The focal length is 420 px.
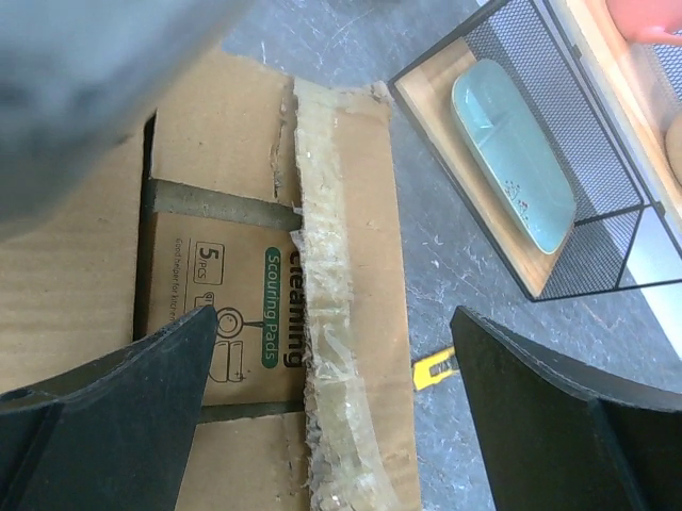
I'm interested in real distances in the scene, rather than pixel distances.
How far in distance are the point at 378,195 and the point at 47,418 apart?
0.504 ft

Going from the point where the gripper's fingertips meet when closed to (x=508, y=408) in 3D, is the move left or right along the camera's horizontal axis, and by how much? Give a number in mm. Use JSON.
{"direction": "right", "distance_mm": 43}

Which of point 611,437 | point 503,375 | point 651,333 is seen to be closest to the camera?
point 611,437

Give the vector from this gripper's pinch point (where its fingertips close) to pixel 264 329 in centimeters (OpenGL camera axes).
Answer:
(-2.9, -1.0, -2.6)

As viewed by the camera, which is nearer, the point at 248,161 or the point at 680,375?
the point at 248,161

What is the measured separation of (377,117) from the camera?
0.202 meters

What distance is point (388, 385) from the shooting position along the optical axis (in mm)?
166

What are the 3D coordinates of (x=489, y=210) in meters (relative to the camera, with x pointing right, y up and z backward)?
(0.164, 0.051, -0.454)

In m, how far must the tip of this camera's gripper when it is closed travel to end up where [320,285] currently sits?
0.017

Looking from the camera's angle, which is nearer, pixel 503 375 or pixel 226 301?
pixel 503 375

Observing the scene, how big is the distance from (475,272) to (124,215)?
0.375 meters

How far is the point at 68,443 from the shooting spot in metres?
0.068

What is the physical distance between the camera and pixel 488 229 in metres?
0.457

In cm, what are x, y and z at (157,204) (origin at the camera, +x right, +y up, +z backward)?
(-7.0, 2.0, -16.0)

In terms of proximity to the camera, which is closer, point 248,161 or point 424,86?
point 248,161

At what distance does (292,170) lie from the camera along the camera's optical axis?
18.3 centimetres

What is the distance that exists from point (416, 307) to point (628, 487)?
322 millimetres

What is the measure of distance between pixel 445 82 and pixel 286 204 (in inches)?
13.78

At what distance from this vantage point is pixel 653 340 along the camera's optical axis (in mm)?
659

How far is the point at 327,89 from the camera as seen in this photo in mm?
189

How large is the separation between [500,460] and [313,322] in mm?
77

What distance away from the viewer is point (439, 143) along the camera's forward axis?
432 millimetres

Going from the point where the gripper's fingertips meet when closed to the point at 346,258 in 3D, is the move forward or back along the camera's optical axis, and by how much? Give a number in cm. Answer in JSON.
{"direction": "forward", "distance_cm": 2.4}

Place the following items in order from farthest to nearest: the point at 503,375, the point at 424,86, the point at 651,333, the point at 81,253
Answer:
the point at 651,333 > the point at 424,86 > the point at 81,253 > the point at 503,375

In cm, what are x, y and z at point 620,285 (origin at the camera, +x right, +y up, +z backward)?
(28.3, -3.0, -41.5)

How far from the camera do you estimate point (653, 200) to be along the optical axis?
34.2cm

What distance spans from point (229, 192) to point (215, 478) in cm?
10.5
